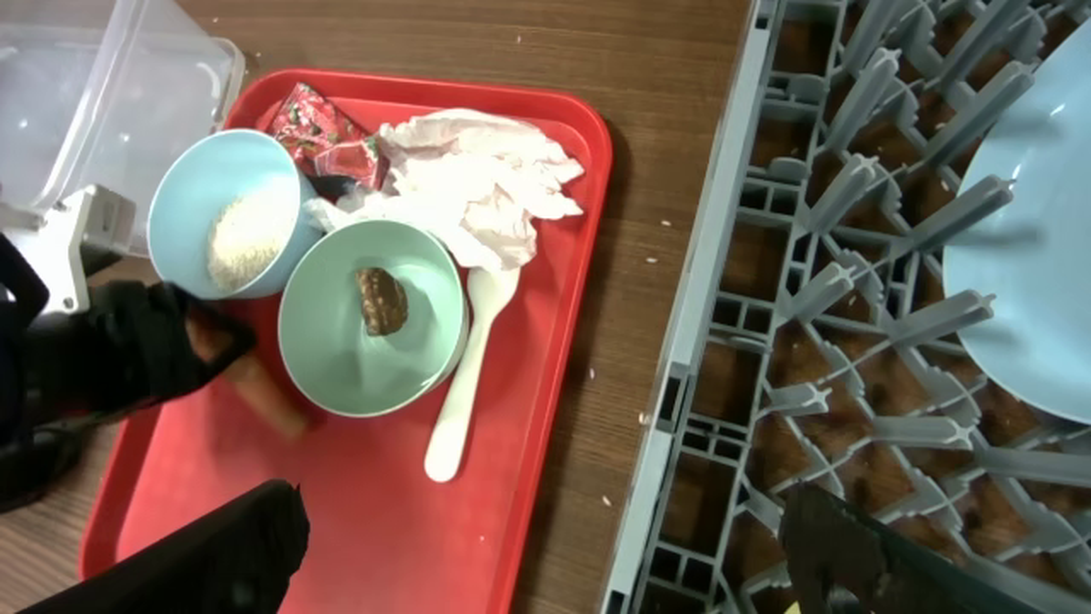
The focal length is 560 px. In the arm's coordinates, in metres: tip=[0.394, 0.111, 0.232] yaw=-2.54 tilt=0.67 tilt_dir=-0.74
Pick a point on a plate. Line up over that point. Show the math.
Plate: at (1016, 258)
Going straight down, the gripper lands at: (615, 454)
Gap right in the image: about 0.196 m
Gap up in the image: about 0.095 m
Image right, in the arm's axes = (cos(yaw), sin(yaw)) = (cos(-2.54), sin(-2.54)) = (-0.824, -0.566)
Image up, in the arm's axes = (-sin(yaw), cos(yaw)) = (0.566, -0.824)
Move = gap right * image right + gap up * image up = 0.196 * (-0.824, -0.566) + 0.095 * (0.566, -0.824) = (-0.108, -0.189) m
New position = tip + move = (0.394, 0.111) + (-0.108, -0.189) = (0.286, -0.078) m
Length of the move = sqrt((-0.108)^2 + (-0.189)^2) = 0.218 m
Lined up to begin with (within 0.02 m)? 0.218 >= 0.02, so no
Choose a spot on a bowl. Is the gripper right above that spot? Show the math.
Bowl: at (362, 374)
Going straight down, the gripper lands at: (615, 454)
Gap right in the image: about -0.161 m
Gap up in the image: about 0.049 m
Image right, in the arm's axes = (cos(yaw), sin(yaw)) = (cos(-2.54), sin(-2.54)) = (-0.824, -0.566)
Image up, in the arm's axes = (-sin(yaw), cos(yaw)) = (0.566, -0.824)
Move = gap right * image right + gap up * image up = -0.161 * (-0.824, -0.566) + 0.049 * (0.566, -0.824) = (0.160, 0.051) m
New position = tip + move = (0.394, 0.111) + (0.160, 0.051) = (0.554, 0.162) m
Length of the move = sqrt(0.160^2 + 0.051^2) = 0.168 m
Lined up (within 0.02 m)? 0.168 >= 0.02, so no
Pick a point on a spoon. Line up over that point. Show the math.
Spoon: at (490, 287)
Going straight down, the gripper lands at: (615, 454)
Gap right in the image: about -0.074 m
Gap up in the image: about 0.101 m
Image right, in the arm's axes = (cos(yaw), sin(yaw)) = (cos(-2.54), sin(-2.54)) = (-0.824, -0.566)
Image up, in the arm's axes = (-sin(yaw), cos(yaw)) = (0.566, -0.824)
Move = gap right * image right + gap up * image up = -0.074 * (-0.824, -0.566) + 0.101 * (0.566, -0.824) = (0.118, -0.041) m
New position = tip + move = (0.394, 0.111) + (0.118, -0.041) = (0.512, 0.070) m
Length of the move = sqrt(0.118^2 + (-0.041)^2) = 0.125 m
Lined up to begin with (within 0.02 m)? 0.125 >= 0.02, so no
